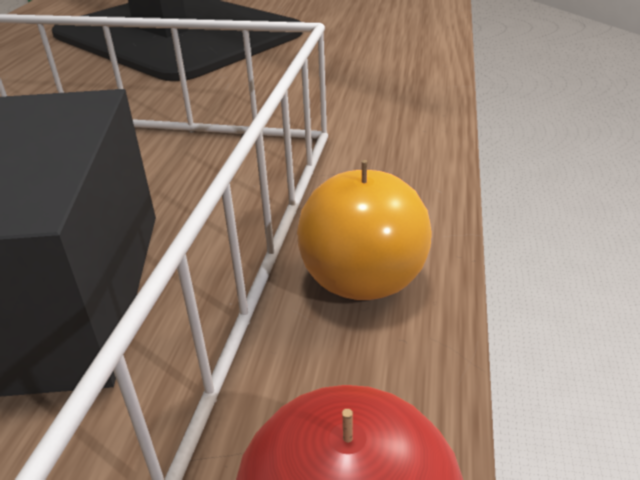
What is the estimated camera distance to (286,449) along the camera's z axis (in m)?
0.159

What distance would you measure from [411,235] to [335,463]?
0.415ft

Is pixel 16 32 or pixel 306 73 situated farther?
pixel 16 32

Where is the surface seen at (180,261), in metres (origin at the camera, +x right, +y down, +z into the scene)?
(-0.045, 0.007, 0.196)

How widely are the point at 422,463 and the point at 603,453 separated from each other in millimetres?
978

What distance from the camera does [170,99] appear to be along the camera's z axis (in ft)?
1.597

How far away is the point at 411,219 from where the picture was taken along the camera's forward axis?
26.0cm

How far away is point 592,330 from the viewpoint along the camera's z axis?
120.6 centimetres

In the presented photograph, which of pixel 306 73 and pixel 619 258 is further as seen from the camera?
pixel 619 258

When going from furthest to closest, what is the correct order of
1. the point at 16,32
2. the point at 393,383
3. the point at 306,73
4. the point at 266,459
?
the point at 16,32 → the point at 306,73 → the point at 393,383 → the point at 266,459

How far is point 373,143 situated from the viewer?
0.415 m

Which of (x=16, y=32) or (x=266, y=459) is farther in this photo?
(x=16, y=32)

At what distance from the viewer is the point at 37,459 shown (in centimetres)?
13.5

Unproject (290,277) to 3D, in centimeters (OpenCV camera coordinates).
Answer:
(-1.5, 1.9, 30.5)

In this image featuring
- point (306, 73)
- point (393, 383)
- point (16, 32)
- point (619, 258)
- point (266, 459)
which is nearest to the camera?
point (266, 459)

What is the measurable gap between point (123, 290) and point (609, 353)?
1.102 meters

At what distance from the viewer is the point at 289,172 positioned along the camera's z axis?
1.092 feet

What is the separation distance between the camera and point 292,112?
459 millimetres

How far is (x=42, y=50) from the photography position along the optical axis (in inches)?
23.33

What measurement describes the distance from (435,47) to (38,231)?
0.441 m

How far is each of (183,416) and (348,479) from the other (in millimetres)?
109

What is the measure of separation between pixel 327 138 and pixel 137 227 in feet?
0.536

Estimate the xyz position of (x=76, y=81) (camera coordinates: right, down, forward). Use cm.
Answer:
(-20.8, -13.5, 52.5)
